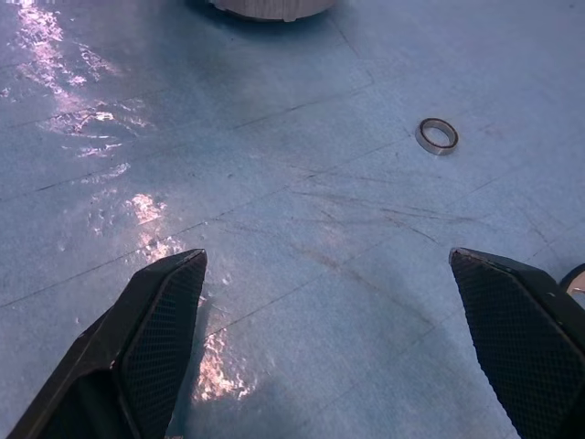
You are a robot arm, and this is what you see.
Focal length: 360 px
distance from camera to the point at x=332, y=134 = 16.3 centimetres
depth of the point at x=555, y=330 = 6.3 centimetres
the point at x=330, y=123 compared to the point at x=203, y=247, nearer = the point at x=203, y=247
nearest pick (the point at x=375, y=358, the point at x=381, y=26) = the point at x=375, y=358
depth reading for the point at x=462, y=26 = 23.2 centimetres
